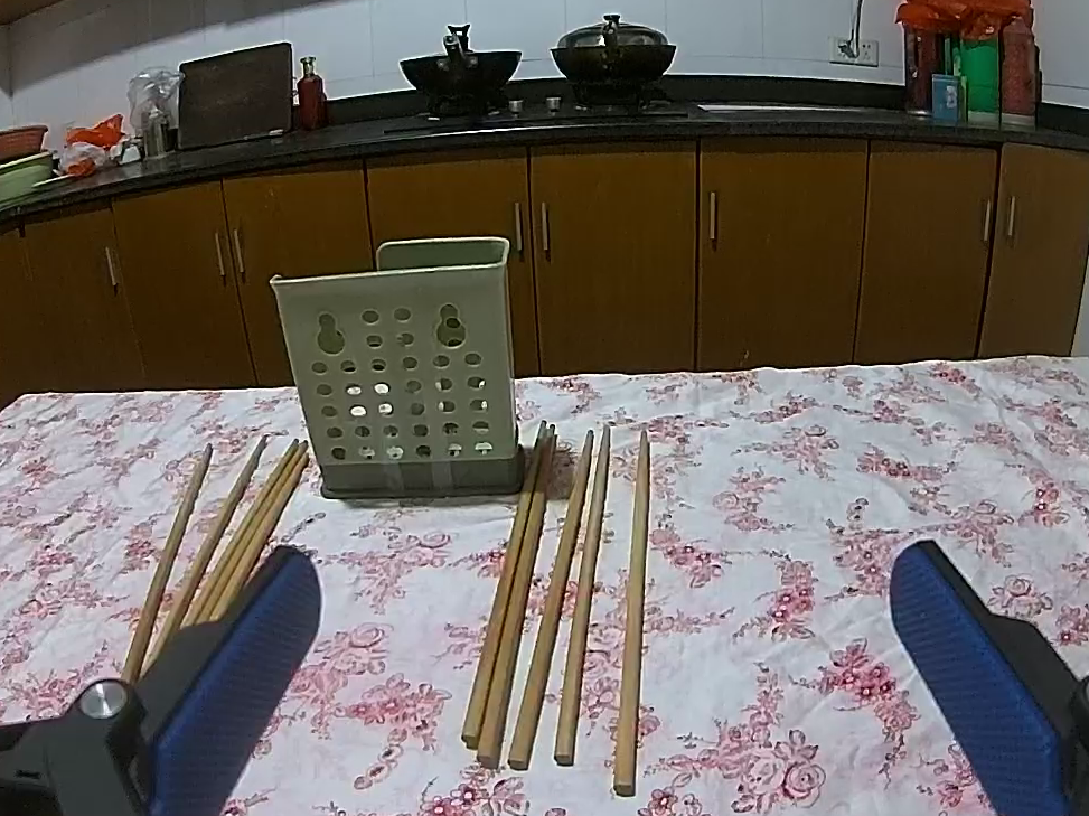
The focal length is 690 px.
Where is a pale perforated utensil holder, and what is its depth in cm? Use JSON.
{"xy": [404, 352], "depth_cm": 37.1}
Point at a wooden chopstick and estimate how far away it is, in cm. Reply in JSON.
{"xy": [585, 458], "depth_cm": 44.5}
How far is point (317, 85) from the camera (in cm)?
183.5
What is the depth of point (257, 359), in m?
1.628
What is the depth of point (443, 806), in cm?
21.3
